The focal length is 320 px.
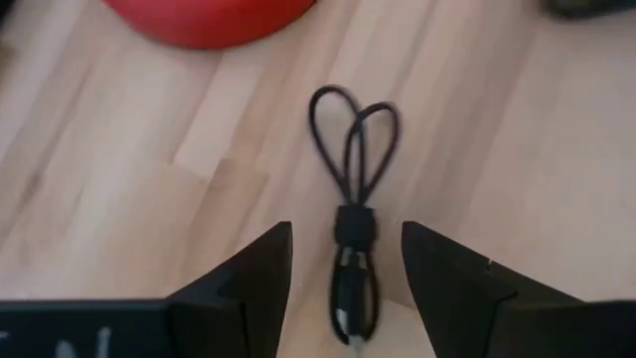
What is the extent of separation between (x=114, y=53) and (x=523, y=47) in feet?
0.691

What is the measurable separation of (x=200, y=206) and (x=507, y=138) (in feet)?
0.485

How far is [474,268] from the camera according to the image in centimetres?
7.2

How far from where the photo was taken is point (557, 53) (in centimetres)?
15.1

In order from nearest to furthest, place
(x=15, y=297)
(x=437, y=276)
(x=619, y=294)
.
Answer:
(x=437, y=276)
(x=619, y=294)
(x=15, y=297)

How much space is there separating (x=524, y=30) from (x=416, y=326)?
14.8 cm

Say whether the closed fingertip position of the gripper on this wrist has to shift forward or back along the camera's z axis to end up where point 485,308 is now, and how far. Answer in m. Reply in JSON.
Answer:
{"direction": "back", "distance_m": 0.047}

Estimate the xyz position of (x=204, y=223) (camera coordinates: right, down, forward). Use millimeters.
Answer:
(-56, 20, 154)

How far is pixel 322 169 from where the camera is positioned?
0.153 metres

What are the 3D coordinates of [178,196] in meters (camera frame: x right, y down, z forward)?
(-0.070, 0.007, 0.157)

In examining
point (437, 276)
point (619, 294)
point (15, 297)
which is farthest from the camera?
point (15, 297)

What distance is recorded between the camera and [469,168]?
146mm

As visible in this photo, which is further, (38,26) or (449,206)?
(38,26)

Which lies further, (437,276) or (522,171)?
(522,171)

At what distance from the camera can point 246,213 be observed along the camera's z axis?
0.153 meters

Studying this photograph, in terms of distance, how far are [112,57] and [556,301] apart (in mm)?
214

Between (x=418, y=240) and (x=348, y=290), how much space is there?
55mm

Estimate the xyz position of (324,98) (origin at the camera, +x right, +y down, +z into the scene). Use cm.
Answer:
(0.2, -4.1, 15.8)

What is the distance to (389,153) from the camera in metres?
0.149

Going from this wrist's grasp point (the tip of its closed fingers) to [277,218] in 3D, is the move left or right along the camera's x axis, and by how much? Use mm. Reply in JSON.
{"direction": "left", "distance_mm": 30}

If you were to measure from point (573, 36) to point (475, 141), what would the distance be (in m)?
0.070

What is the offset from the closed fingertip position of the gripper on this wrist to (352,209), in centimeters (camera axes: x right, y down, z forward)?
(0.3, -0.7, 3.0)

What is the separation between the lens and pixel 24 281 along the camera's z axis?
0.516 feet

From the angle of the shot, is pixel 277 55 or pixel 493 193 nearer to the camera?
pixel 493 193

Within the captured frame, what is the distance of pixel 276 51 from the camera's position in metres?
0.165

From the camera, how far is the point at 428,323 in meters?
0.087

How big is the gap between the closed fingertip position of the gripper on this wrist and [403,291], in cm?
5.0
